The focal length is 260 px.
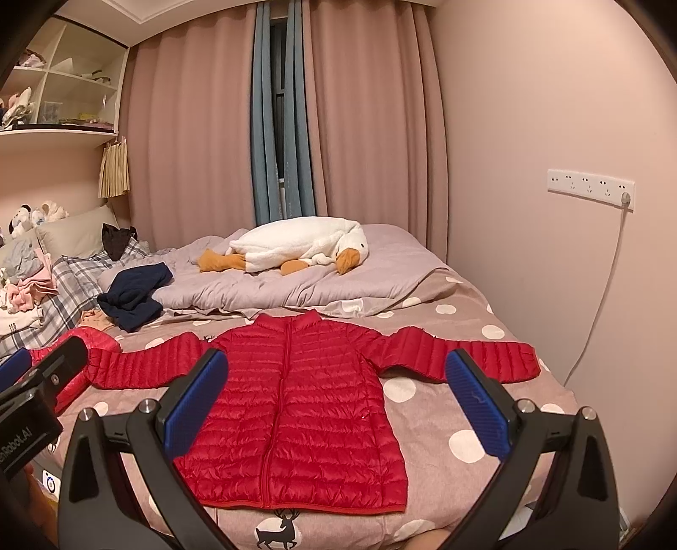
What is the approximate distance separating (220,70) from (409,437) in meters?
2.07

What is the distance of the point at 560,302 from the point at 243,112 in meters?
1.95

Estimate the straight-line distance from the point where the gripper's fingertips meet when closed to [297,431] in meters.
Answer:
0.32

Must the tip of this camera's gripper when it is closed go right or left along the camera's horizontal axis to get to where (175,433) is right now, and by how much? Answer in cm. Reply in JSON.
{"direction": "left", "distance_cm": 5.5}

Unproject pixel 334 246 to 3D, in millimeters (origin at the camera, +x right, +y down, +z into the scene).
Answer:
(-21, -127, 1070)

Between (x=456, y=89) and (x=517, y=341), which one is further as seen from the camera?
(x=456, y=89)

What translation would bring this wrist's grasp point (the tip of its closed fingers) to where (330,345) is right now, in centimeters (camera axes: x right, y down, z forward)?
(-2.3, 12.8, 48.7)

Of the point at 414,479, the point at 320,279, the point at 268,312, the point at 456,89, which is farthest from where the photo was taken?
the point at 456,89

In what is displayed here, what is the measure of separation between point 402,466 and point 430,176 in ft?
5.45

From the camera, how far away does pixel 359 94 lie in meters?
1.34

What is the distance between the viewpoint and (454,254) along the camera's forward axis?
65.11 inches

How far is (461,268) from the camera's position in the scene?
156.9 cm

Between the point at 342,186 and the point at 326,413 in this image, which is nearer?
the point at 326,413

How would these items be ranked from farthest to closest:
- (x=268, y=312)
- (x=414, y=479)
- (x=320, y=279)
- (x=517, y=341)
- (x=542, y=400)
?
(x=320, y=279), (x=268, y=312), (x=517, y=341), (x=542, y=400), (x=414, y=479)

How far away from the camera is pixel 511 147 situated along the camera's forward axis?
90.1 centimetres

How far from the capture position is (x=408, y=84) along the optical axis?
1.34m

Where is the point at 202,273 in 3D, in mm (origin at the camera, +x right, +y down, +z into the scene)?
(-624, -18, 1065)

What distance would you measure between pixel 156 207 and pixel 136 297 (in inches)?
40.79

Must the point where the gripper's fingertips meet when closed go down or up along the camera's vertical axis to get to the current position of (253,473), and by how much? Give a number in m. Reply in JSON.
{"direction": "down", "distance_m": 0.231}

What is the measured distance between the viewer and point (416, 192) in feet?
5.26

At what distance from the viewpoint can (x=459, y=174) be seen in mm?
1431

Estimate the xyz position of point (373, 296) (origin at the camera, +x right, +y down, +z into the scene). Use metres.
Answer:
(0.113, 0.064, 0.846)

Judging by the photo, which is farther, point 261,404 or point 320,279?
point 320,279

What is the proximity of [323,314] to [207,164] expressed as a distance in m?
1.35

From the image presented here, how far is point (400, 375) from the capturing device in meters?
0.53

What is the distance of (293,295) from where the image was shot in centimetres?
82.7

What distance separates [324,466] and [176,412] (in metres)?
0.32
